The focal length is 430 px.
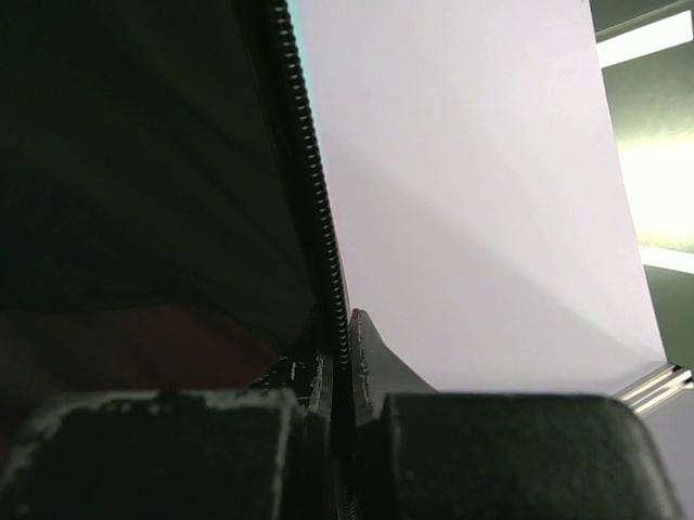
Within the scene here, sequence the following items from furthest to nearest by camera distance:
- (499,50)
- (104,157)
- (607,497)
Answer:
(499,50)
(104,157)
(607,497)

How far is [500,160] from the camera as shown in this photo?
488 mm

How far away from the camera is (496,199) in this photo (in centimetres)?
49.3

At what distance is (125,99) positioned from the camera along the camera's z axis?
0.279 metres

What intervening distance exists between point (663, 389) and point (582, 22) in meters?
0.478

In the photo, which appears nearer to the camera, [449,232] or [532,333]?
[449,232]

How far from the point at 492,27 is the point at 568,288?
1.059 ft

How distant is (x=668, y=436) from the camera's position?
0.539m

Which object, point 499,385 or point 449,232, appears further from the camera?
point 499,385

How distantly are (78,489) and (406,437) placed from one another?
24 millimetres

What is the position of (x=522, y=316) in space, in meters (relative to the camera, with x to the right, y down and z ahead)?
(0.210, 0.064, 0.521)

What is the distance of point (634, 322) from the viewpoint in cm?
56.8

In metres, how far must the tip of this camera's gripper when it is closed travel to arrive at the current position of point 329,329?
0.043

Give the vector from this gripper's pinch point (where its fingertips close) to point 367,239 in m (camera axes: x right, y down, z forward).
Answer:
(0.019, -0.046, 0.308)

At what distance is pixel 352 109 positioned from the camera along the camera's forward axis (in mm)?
437

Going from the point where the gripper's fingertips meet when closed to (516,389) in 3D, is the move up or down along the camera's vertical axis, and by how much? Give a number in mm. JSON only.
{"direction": "down", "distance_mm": 137}

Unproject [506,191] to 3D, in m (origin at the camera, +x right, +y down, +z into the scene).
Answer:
(0.182, -0.086, 0.495)

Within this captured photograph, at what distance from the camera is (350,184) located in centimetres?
44.6

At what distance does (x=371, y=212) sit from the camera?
17.95 inches

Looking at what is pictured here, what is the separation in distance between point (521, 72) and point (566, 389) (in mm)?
399

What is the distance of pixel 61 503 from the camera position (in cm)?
3.0

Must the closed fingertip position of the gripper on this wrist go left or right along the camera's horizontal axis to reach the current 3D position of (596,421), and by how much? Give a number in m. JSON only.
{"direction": "right", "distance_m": 0.021}

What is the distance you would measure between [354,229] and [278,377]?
0.371m

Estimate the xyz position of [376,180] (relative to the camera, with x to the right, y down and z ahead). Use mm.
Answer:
(27, -90, 454)

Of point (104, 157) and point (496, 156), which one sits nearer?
point (104, 157)

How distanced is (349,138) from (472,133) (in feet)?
0.469

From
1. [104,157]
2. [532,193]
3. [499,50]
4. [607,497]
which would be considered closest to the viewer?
[607,497]
